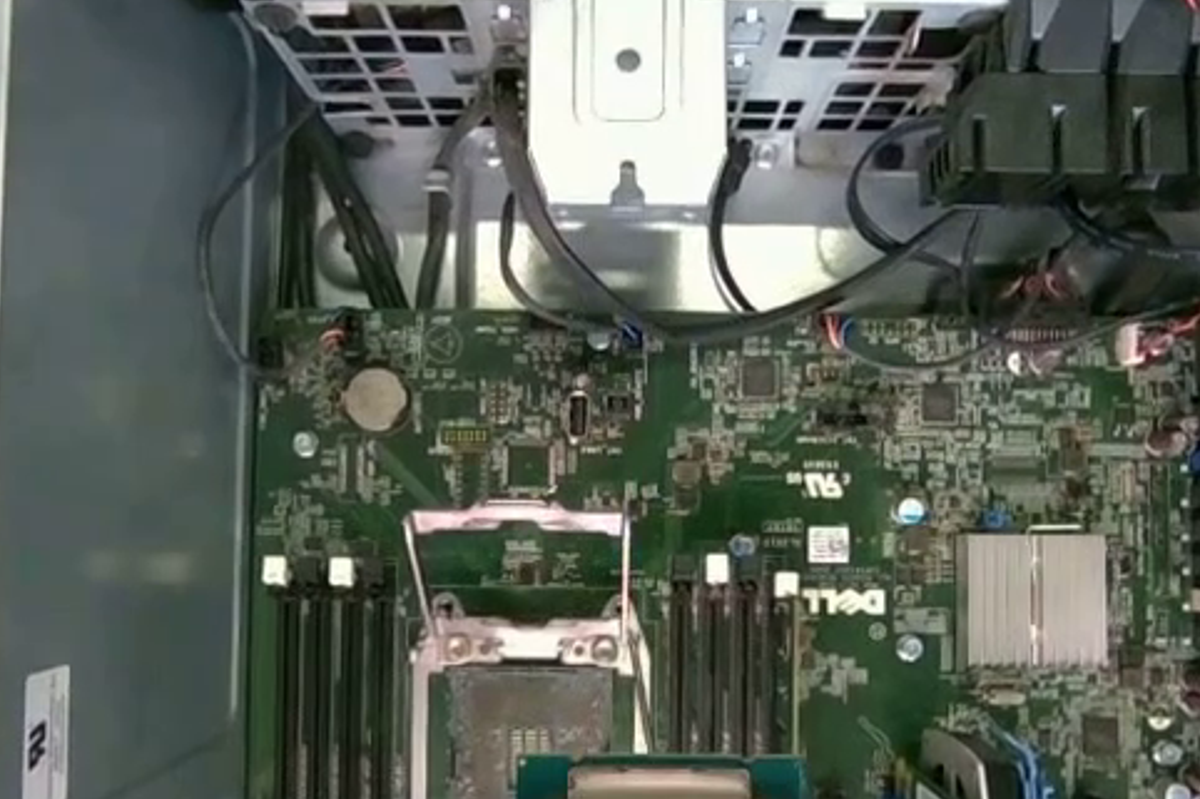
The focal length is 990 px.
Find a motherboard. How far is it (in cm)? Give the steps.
Location: (902, 578)
Edge pixels: (251, 635), (1189, 665)
Span in the image = √((1189 - 251)² + (665 - 635)²) = 938 px
Actual span ≈ 30.0 cm
Distance = focal length × actual span / span in the image = 990 × 30.0 / 938 = 31.7 cm
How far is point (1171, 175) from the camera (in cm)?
24.8
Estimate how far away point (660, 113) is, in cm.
24.0
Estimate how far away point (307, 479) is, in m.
0.318
